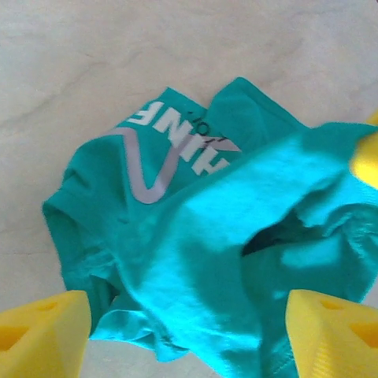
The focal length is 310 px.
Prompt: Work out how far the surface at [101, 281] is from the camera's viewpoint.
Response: The camera sees the surface at [101, 281] at a depth of 11.1 in.

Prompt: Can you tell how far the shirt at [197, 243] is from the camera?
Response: The distance from the camera to the shirt at [197, 243] comes out to 5.8 in.

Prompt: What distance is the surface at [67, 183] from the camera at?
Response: The range from the camera to the surface at [67, 183] is 10.3 in.

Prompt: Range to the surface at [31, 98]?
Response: In camera coordinates, the surface at [31, 98] has a depth of 13.4 in.

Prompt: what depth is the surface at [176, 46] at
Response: The camera is separated from the surface at [176, 46] by 16.8 in.

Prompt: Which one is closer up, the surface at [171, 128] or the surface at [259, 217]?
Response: Comparing the surface at [171, 128] with the surface at [259, 217], the nearer to the camera is the surface at [259, 217].

